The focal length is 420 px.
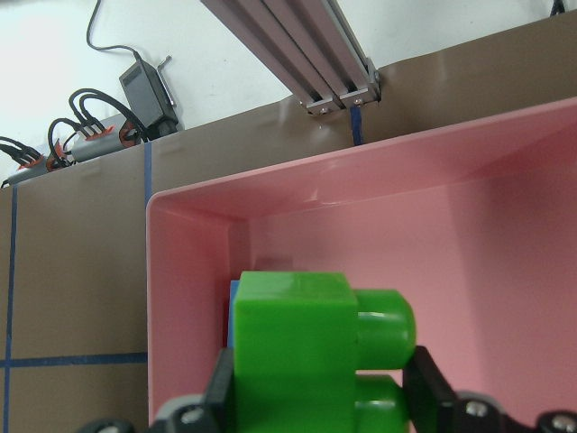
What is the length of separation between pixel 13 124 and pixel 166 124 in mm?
377

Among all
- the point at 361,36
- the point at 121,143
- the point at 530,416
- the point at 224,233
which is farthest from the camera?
the point at 121,143

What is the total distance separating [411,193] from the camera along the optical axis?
1.132ft

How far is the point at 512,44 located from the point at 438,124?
8.3cm

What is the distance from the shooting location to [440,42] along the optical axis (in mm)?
436

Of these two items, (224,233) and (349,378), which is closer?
(349,378)

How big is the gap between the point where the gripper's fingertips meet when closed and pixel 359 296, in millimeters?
36

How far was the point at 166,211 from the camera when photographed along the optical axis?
346 mm

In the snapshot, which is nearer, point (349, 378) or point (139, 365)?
point (349, 378)

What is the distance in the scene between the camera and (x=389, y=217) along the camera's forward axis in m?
0.350

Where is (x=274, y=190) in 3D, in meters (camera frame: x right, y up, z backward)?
(-0.013, 0.020, -0.330)

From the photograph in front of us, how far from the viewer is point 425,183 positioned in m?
0.330

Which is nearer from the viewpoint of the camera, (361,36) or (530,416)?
(530,416)

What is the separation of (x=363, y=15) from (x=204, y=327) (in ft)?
1.247

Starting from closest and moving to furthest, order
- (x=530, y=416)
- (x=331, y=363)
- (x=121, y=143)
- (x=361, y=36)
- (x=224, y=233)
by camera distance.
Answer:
(x=331, y=363)
(x=530, y=416)
(x=224, y=233)
(x=361, y=36)
(x=121, y=143)

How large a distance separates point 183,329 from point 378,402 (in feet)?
0.794

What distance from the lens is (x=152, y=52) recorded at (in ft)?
2.017

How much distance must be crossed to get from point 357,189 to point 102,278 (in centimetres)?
32.0

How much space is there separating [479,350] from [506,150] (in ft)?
0.479

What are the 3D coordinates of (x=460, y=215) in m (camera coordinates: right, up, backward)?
(0.132, 0.001, -0.327)

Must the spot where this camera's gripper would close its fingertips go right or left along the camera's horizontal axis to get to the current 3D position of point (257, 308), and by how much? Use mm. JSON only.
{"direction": "left", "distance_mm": 22}

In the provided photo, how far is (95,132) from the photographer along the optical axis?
1.926ft

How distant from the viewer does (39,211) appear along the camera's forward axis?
1.797 ft

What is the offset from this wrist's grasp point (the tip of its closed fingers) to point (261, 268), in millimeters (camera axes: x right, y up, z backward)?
(-38, 9, -233)

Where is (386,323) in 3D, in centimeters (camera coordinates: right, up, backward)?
(3.1, -3.4, -13.5)

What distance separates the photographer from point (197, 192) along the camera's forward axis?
0.326m

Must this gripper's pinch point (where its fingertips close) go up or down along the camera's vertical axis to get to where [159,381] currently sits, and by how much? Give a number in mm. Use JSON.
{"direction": "down", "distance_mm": 65}
